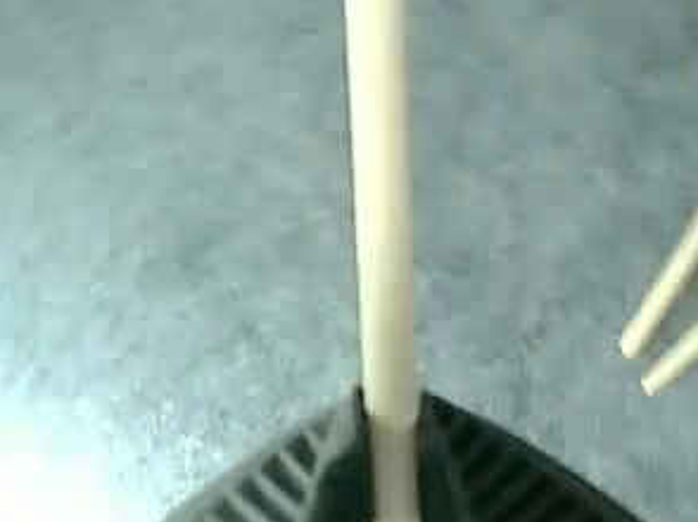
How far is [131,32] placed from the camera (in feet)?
1.295

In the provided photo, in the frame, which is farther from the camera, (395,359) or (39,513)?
(39,513)

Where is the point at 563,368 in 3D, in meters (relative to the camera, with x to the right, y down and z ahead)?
(0.063, 0.032, 0.312)

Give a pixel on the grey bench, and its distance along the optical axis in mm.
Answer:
(89,150), 400 mm

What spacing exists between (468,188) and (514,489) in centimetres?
22.6

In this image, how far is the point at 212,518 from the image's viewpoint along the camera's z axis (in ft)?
0.351

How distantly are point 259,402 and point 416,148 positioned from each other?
98 millimetres

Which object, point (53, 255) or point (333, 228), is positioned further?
point (53, 255)

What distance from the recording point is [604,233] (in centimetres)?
30.9

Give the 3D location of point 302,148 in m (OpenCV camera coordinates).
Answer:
(-0.015, -0.037, 0.359)

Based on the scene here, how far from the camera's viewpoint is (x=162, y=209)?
0.383m

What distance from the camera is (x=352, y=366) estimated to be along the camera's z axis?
1.130 feet

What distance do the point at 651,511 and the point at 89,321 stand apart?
20.7 cm

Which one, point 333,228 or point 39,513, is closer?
point 333,228

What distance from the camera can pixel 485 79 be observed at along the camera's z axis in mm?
330

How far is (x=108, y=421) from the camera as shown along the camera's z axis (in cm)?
38.6

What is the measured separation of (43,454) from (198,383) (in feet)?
0.223

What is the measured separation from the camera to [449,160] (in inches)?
13.14
